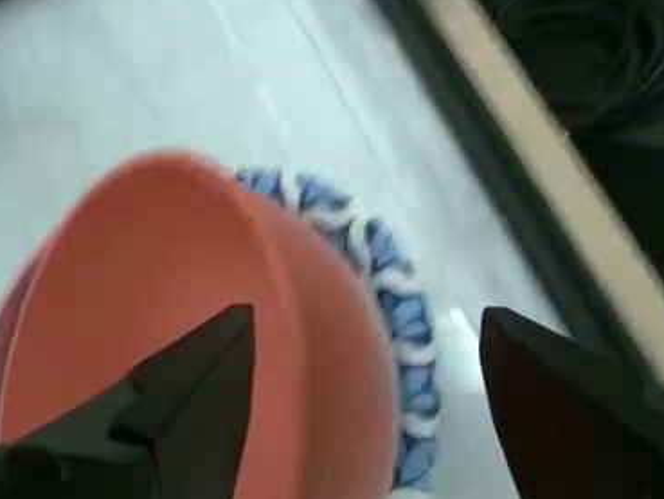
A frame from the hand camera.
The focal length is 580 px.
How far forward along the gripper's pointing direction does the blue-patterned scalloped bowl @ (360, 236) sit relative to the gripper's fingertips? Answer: ~0.117 metres
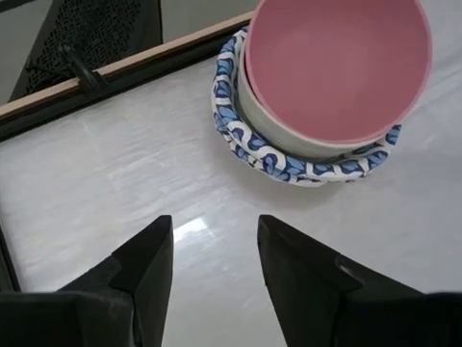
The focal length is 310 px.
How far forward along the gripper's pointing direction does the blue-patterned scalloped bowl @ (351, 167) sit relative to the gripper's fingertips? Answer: ~0.165 metres
